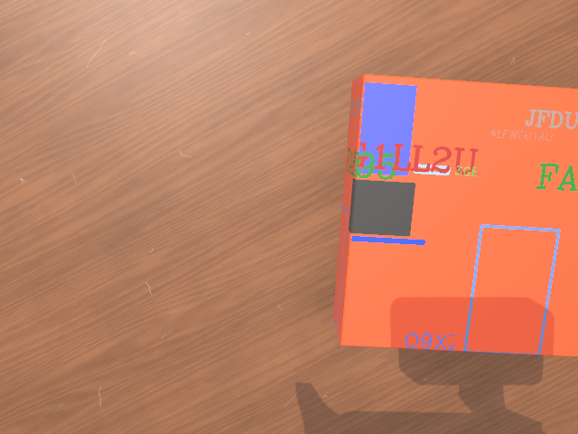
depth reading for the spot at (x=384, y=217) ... 27 centimeters.
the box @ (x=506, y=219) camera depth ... 27 centimeters.
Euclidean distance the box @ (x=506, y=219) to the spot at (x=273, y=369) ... 17 centimeters.
